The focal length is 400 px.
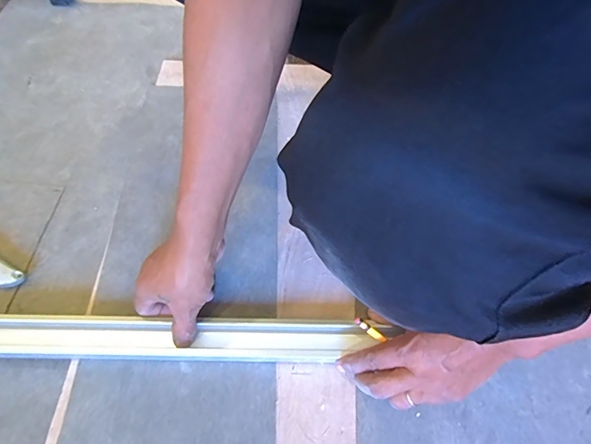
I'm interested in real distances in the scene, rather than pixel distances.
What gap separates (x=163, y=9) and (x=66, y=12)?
7.29 inches

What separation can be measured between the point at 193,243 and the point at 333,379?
0.208 m

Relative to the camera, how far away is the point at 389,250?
5.52 inches

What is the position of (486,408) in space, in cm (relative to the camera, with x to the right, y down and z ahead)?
(19.3, 18.8, 41.8)

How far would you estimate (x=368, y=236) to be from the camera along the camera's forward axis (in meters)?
0.142

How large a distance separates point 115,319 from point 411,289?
0.394m

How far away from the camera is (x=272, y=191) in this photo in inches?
21.71

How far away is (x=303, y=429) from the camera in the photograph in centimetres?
40.2

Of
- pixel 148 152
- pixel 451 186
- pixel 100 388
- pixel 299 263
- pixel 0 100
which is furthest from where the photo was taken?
pixel 0 100

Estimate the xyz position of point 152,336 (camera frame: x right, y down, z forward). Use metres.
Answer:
(-0.155, 0.124, 0.432)

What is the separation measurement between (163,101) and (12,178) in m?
0.242

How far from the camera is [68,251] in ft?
1.644

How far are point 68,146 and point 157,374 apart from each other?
1.239ft

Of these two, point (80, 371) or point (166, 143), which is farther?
point (166, 143)

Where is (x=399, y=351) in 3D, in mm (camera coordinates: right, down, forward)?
(96, 120, 378)

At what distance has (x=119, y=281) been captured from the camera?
0.473 metres

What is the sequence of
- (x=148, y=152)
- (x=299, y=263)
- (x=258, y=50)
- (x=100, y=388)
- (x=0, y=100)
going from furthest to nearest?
(x=0, y=100) → (x=148, y=152) → (x=299, y=263) → (x=100, y=388) → (x=258, y=50)

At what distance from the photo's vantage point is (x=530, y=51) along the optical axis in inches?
5.27

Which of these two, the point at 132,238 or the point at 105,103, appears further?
the point at 105,103

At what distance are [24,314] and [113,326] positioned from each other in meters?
0.107

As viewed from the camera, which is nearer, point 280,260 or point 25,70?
point 280,260

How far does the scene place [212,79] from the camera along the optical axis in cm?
30.2

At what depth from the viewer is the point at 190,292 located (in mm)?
378
